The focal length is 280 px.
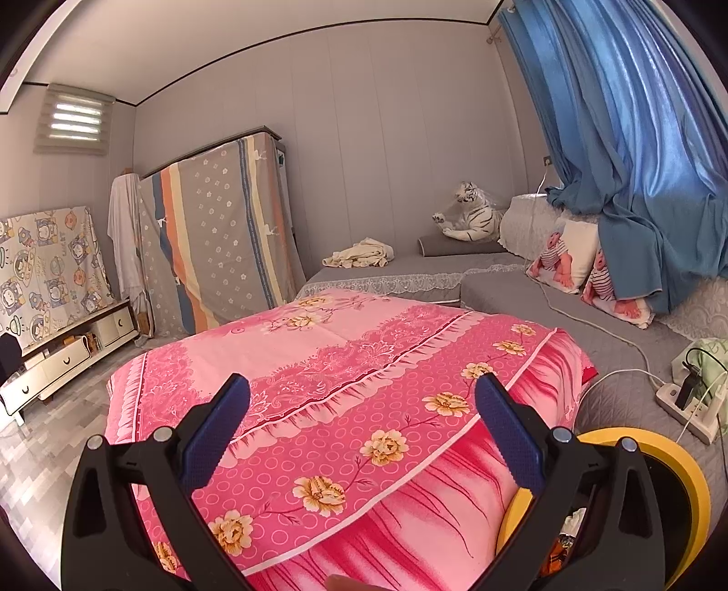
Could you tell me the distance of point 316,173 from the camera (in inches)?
92.19

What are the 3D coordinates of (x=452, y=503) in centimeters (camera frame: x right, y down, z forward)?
(7.4, 17.3, 17.6)

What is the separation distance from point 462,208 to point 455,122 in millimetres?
878

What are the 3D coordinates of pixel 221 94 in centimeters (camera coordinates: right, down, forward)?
(-152.2, -215.5, 211.7)

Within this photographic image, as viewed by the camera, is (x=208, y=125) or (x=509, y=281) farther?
(x=208, y=125)

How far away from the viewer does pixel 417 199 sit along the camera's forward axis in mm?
2350

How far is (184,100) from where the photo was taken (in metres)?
2.125

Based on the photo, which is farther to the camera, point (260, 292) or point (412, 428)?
point (260, 292)

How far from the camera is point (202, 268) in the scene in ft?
6.894

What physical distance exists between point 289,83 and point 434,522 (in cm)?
308.0

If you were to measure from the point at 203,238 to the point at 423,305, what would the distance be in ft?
6.880

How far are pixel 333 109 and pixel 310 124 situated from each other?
0.259 metres

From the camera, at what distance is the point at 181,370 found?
46.2 cm

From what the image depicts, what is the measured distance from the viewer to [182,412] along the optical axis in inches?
13.00

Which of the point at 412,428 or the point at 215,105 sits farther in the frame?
the point at 215,105

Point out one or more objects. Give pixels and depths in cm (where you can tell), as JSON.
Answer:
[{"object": "power strip", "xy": [691, 409]}, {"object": "grey mattress", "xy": [500, 281], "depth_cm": 128.1}, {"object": "white cable", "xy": [596, 326]}]

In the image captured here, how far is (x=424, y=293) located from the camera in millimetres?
1543

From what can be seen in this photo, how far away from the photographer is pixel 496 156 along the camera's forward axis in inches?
86.14
